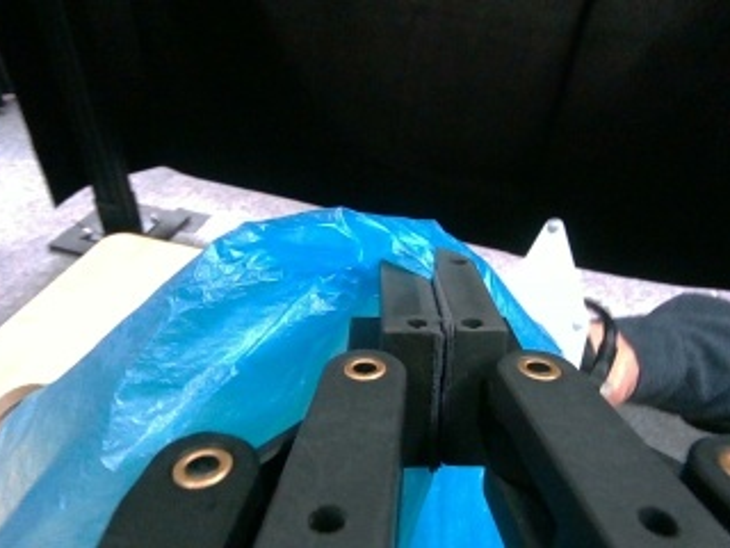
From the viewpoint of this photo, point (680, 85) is 1.1 m away.
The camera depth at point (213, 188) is 1.8 m.
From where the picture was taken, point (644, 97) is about 1.1 m away.
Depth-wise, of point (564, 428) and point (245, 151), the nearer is point (564, 428).
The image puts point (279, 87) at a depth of 1.3 m.
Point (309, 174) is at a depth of 1.5 m.
